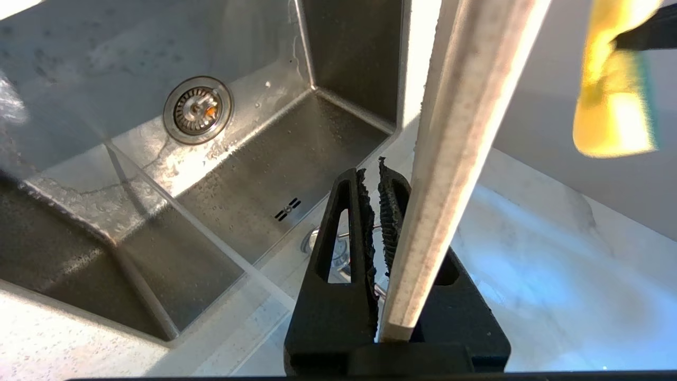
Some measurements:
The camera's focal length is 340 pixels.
Question: The sink @ (253, 174) is how far from the camera? (in centimetres)
Answer: 60.9 cm

Question: Find the distance between the point at (128, 204) and the sink @ (253, 174). (in centimetres)
Answer: 20.0 cm

Question: How far into the scene is the point at (79, 111), counting from the camera? (in centimetres)
Answer: 41.3 cm

Question: How far does the point at (113, 108) lie from the point of view of this shot? (in centimetres)
Answer: 44.2 cm

Question: What is the true 3D distance from the point at (561, 330) to the point at (613, 110)? (in centimetres)
Answer: 46.4 cm

Question: Given the point at (613, 110) and the point at (654, 346), return the one closer to the camera.
Answer: the point at (613, 110)

Question: distance from camera to the point at (561, 330)? (in centimetres)
Answer: 52.4 cm

Question: Depth to the point at (156, 178), please. (in centimetres)
Answer: 54.4 cm

